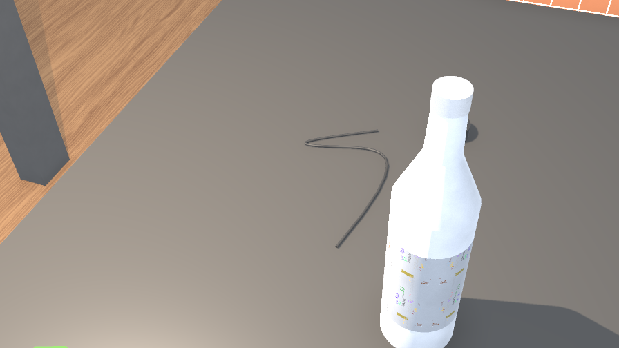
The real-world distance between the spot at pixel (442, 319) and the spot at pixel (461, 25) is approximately 62.9 cm.
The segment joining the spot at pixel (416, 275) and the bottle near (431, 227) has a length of 6.5 cm.
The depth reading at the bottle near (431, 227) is 55.2 cm.
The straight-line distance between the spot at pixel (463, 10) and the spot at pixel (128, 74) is 176.4 cm.
